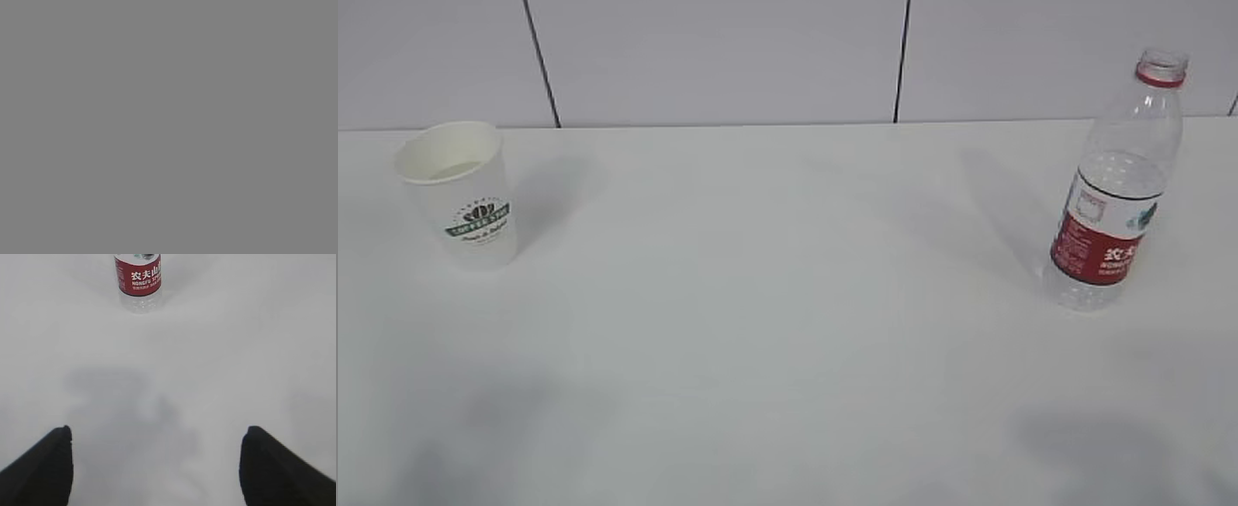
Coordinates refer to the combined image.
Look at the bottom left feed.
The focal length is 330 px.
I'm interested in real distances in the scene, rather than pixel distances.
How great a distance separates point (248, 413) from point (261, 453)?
306 mm

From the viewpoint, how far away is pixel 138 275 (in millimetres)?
448

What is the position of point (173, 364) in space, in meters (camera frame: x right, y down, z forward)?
(0.007, -0.022, 0.448)

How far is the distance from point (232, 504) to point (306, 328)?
11.02 inches

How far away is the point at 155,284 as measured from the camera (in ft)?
1.554

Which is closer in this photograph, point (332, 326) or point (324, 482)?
point (324, 482)

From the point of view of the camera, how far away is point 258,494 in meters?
0.103

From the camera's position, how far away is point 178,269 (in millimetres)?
565

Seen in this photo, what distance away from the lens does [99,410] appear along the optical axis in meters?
0.406

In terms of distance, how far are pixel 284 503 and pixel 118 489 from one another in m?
0.282

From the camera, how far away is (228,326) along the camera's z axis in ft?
1.595

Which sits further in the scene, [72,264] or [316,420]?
[72,264]

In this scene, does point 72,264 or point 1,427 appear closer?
point 1,427

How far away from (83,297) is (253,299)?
272 mm

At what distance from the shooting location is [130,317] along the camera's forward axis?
19.78 inches

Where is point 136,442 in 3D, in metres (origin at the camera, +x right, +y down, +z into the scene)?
(-0.036, 0.071, 0.377)

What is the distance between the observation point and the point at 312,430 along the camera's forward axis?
38.6cm
